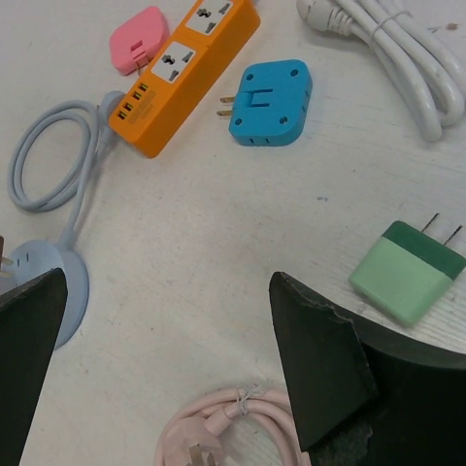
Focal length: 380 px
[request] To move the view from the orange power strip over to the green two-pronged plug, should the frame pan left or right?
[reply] Right.
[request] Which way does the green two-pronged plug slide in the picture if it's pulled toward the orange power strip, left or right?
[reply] Left.
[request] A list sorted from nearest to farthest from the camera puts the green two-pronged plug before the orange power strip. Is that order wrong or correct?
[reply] Correct.
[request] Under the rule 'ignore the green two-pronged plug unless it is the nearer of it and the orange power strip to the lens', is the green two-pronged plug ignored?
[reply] No.
